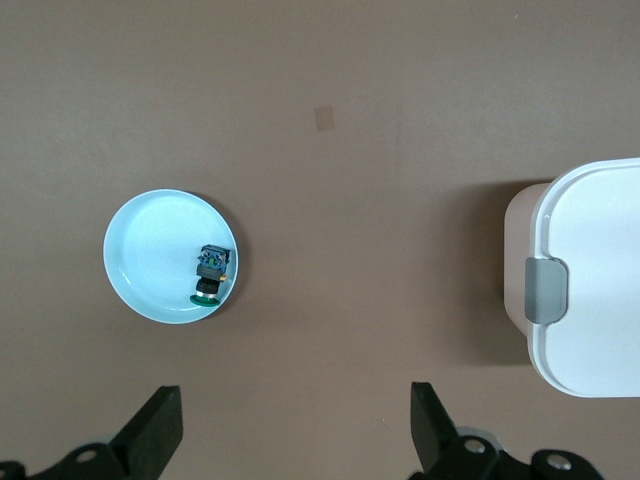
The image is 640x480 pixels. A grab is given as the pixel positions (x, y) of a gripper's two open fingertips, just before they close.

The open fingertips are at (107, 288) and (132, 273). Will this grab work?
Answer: Yes

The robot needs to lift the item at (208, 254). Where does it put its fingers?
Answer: [[186, 255], [246, 247]]

